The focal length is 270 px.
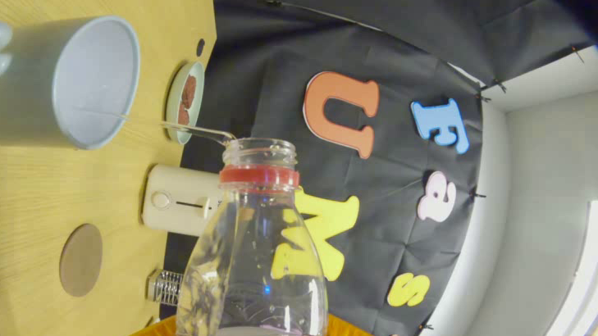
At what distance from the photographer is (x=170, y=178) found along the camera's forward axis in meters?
0.42

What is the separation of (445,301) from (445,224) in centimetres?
62.1

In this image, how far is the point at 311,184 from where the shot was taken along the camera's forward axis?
2.952 feet

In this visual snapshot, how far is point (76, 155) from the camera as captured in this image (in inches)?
8.06

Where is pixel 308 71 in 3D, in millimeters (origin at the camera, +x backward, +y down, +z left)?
(-895, -390, -47)

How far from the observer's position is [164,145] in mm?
522

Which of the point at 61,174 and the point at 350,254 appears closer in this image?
the point at 61,174

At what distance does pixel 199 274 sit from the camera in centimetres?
8.3

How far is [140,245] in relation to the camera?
43.5 centimetres

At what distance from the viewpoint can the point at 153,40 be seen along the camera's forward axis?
13.07 inches

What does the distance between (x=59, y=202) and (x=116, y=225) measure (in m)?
0.16

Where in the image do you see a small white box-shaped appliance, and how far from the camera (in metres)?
(179, 198), 0.415 metres

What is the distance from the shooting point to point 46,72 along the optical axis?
59 mm

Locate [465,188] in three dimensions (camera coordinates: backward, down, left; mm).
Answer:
(-1216, 78, -882)

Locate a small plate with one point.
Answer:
[186,100]

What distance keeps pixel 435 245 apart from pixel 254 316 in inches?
52.10

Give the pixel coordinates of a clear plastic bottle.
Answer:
(251, 288)

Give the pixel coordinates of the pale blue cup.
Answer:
(47, 81)

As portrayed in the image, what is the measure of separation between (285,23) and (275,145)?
0.98 m

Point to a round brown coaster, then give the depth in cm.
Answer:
(82, 260), 21.5 cm

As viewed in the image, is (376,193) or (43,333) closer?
(43,333)

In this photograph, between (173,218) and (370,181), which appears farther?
(370,181)
